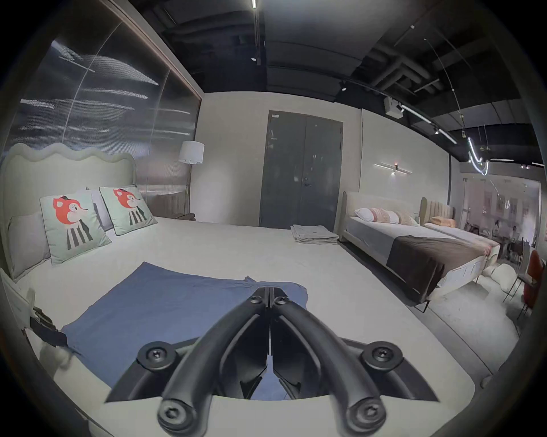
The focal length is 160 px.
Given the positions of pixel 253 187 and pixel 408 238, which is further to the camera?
pixel 253 187

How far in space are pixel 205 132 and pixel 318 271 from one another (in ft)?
10.11

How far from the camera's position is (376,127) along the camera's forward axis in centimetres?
262.3

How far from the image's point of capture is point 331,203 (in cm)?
292.0

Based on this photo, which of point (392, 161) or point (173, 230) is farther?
point (392, 161)

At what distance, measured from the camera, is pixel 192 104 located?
2.22 meters

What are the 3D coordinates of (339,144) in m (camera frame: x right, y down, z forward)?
(1.263, -1.420, 2.718)

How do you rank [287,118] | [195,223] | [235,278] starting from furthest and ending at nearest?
[287,118]
[195,223]
[235,278]

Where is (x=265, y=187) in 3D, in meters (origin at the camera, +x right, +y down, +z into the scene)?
(-0.135, -0.562, 2.833)

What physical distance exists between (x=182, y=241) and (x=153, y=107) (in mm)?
1888

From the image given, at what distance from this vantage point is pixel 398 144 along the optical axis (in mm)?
2684

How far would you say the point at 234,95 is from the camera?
249.1 cm

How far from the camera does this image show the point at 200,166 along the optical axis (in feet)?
8.90

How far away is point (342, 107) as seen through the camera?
8.440ft

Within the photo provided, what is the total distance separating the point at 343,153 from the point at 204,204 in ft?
9.14

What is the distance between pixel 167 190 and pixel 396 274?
10.237ft

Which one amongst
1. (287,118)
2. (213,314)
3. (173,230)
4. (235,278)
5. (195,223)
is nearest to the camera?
(213,314)

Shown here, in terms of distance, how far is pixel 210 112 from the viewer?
8.332 ft

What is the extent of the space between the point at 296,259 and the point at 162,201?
212.8 cm

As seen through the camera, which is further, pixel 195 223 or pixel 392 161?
pixel 392 161

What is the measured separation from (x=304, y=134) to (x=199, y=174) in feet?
6.84

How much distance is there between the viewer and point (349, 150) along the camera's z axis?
2738mm

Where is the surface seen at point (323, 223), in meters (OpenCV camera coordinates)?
(0.945, 0.086, 2.987)
